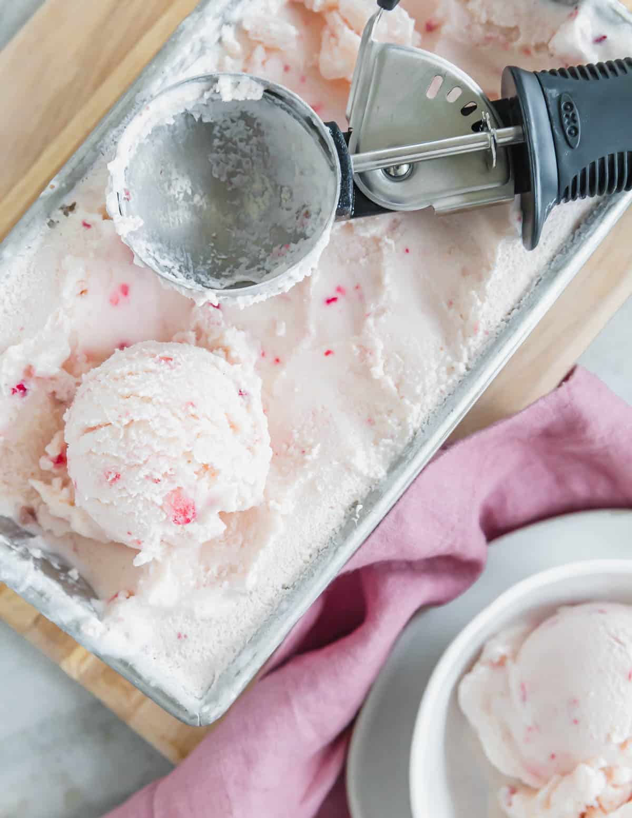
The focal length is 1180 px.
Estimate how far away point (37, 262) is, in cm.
30.2
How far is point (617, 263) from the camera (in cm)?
34.9
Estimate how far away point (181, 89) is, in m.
0.29
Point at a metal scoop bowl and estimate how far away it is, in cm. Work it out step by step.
Location: (226, 186)
Opposite edges: (117, 154), (333, 217)
Apparent size = √((333 − 117)² + (217 − 154)²) = 225 px
Real size ≈ 5.7 cm
Distance = focal length × real size ÷ apparent size = 1180 × 5.7 ÷ 225 = 29.9 cm
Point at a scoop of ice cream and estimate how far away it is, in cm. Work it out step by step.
Location: (166, 444)
Opposite edges: (110, 535), (220, 357)
Apparent size = √((220 − 110)² + (535 − 357)²) = 209 px
Real size ≈ 5.3 cm
Distance = focal length × real size ÷ apparent size = 1180 × 5.3 ÷ 209 = 29.9 cm
